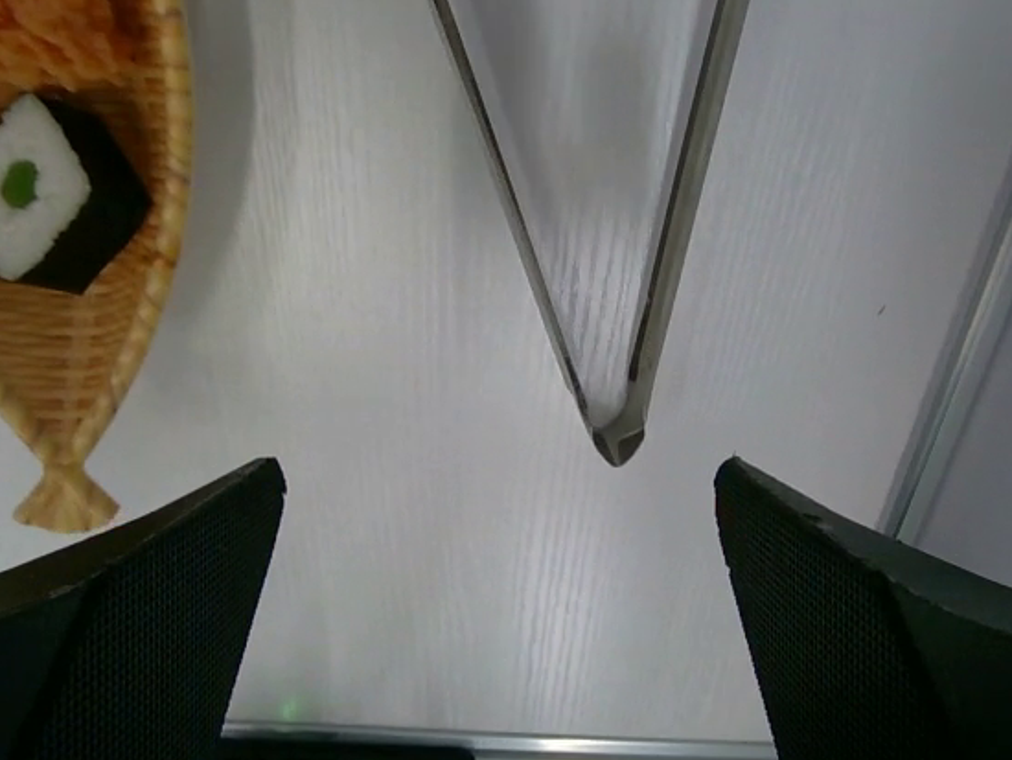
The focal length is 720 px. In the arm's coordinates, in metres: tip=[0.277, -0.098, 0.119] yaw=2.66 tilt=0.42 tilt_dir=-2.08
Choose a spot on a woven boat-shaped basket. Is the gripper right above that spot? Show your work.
Woven boat-shaped basket: at (56, 359)
Where the gripper would land: (494, 294)
Gap right in the image ≈ -0.136 m
Gap up in the image ≈ -0.012 m
Image right, in the arm's axes = (cos(yaw), sin(yaw)) = (cos(2.66), sin(2.66)) = (-0.886, 0.463)
Image up, in the arm's axes = (-sin(yaw), cos(yaw)) = (-0.463, -0.886)
Move = gap right * image right + gap up * image up = -0.136 * (-0.886, 0.463) + (-0.012) * (-0.463, -0.886) = (0.126, -0.052) m
Goal = tip + move = (0.277, -0.098) + (0.126, -0.052) = (0.403, -0.150) m
Length of the move = sqrt(0.126^2 + (-0.052)^2) = 0.136 m
Lined up (within 0.02 m)? 0.136 >= 0.02, so no
